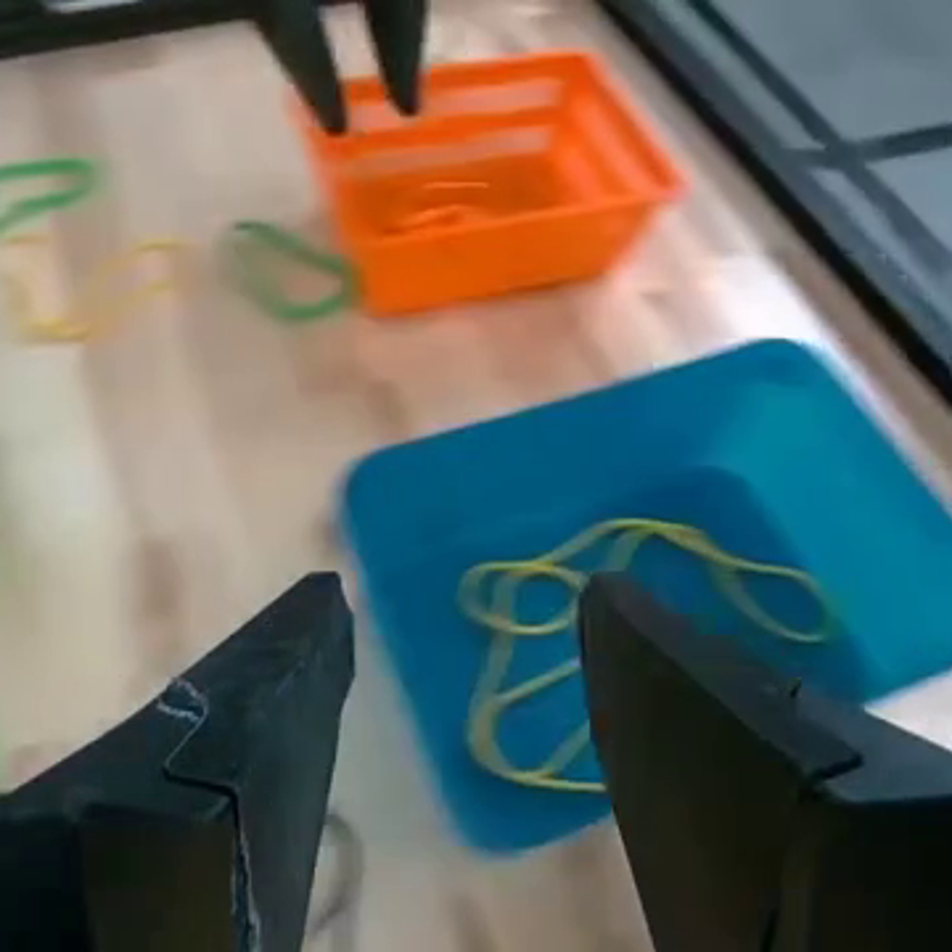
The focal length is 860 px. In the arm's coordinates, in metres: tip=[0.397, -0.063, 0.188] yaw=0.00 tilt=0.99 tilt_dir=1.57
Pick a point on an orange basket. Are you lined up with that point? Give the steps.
Orange basket: pixel (485, 175)
Going straight down, the gripper lands at: (427, 894)
Gap right in the image ≈ 0.037 m
Gap up in the image ≈ 0.338 m
Image right, in the arm's axes = (cos(yaw), sin(yaw)) = (cos(0.00), sin(0.00)) = (1.000, 0.000)
Image up, in the arm's axes = (-sin(yaw), cos(yaw)) = (0.000, 1.000)
Move = gap right × image right + gap up × image up = 0.037 × (1.000, 0.000) + 0.338 × (0.000, 1.000) = (0.037, 0.338) m
Goal = tip + move = (0.397, -0.063) + (0.037, 0.338) = (0.434, 0.275) m
Distance to move = √(0.037² + 0.338²) = 0.340 m
Lined up (within 0.02 m)? 0.340 ≥ 0.02, so no
